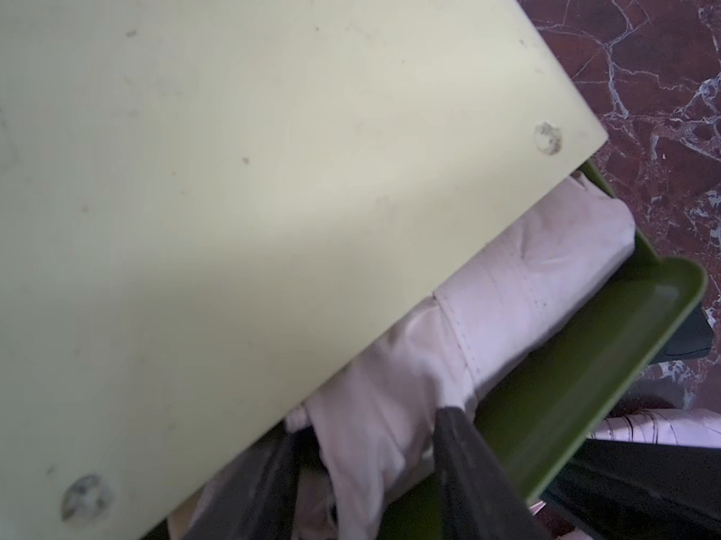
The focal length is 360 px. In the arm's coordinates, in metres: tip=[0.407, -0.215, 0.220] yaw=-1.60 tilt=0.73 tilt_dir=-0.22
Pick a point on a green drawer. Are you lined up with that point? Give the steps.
Green drawer: at (632, 349)
Going straight down, the gripper lands at: (366, 426)
Error right in the picture ≈ 0.081 m
Error up in the picture ≈ 0.017 m
Picture right, in the arm's axes = (cos(yaw), sin(yaw)) = (cos(-1.60), sin(-1.60)) = (-0.029, -1.000)
Picture up, in the arm's axes = (-sin(yaw), cos(yaw)) = (1.000, -0.029)
Move = error right * picture right + error up * picture up = 0.081 * (-0.029, -1.000) + 0.017 * (1.000, -0.029) = (0.015, -0.081) m
New position = tip + move = (0.407, -0.215) + (0.015, -0.081) = (0.422, -0.296) m
Length of the move = sqrt(0.015^2 + (-0.081)^2) = 0.082 m
Lined up (within 0.02 m)? 0.082 >= 0.02, so no
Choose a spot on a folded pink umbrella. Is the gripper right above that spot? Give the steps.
Folded pink umbrella: at (521, 303)
Going straight down, the gripper lands at: (366, 426)
Error right in the picture ≈ 0.050 m
Error up in the picture ≈ 0.030 m
Picture right, in the arm's axes = (cos(yaw), sin(yaw)) = (cos(-1.60), sin(-1.60)) = (-0.029, -1.000)
Picture up, in the arm's axes = (-sin(yaw), cos(yaw)) = (1.000, -0.029)
Move = error right * picture right + error up * picture up = 0.050 * (-0.029, -1.000) + 0.030 * (1.000, -0.029) = (0.029, -0.051) m
New position = tip + move = (0.407, -0.215) + (0.029, -0.051) = (0.436, -0.266) m
Length of the move = sqrt(0.029^2 + (-0.051)^2) = 0.059 m
Lined up (within 0.02 m)? 0.059 >= 0.02, so no
